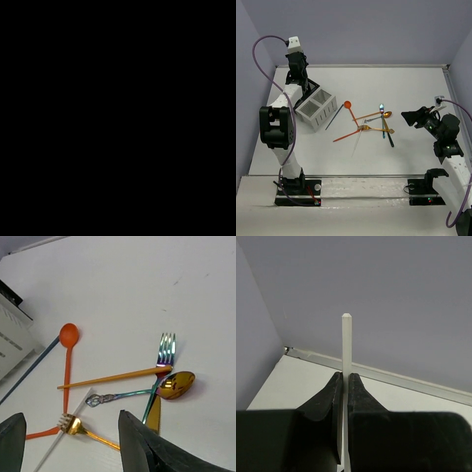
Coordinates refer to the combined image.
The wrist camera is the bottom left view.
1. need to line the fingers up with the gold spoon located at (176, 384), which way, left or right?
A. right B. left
A.
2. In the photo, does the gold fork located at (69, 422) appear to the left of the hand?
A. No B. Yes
B.
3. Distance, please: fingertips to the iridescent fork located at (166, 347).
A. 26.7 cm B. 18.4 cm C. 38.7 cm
A.
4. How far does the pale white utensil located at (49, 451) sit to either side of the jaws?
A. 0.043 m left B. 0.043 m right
A.
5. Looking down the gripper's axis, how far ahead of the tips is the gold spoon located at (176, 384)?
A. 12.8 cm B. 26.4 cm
A.
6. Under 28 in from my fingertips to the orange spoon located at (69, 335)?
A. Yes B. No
A.
